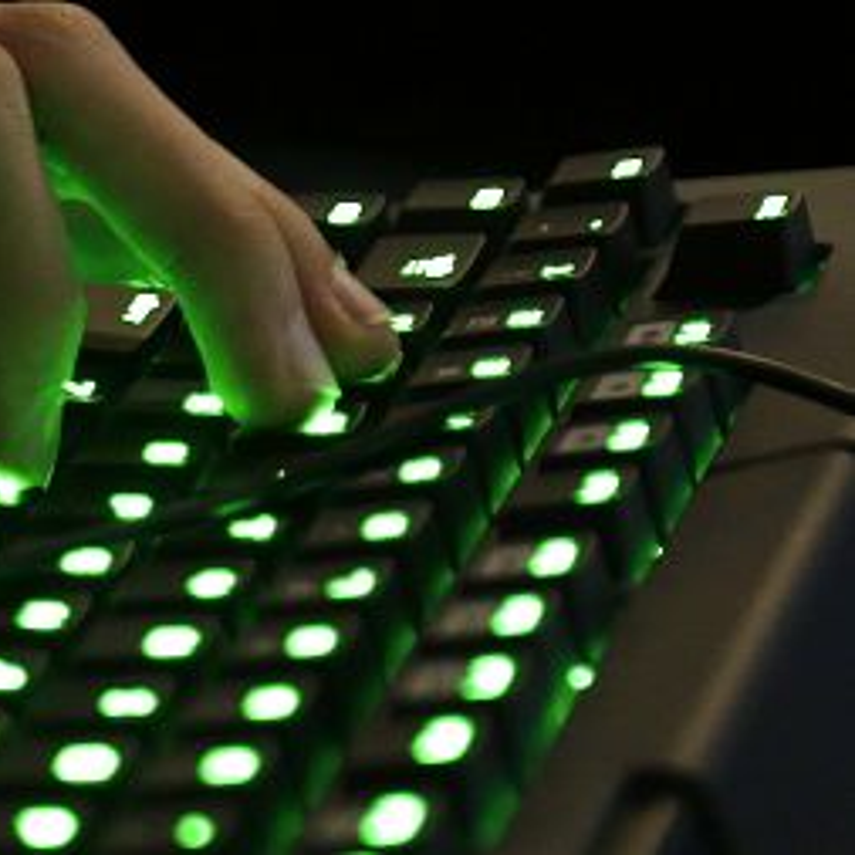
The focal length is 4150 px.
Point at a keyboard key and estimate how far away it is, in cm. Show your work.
Position in the image: (741, 251)
Edge pixels: (660, 285), (809, 228)
Span in the image = √((809 − 660)² + (285 − 228)²) = 160 px
Physical span ≈ 1.8 cm
Depth = focal length × physical span / span in the image = 4150 × 1.8 / 160 = 46.7 cm
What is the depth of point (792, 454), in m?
0.423
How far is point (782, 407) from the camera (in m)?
0.434
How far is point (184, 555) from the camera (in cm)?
42.1
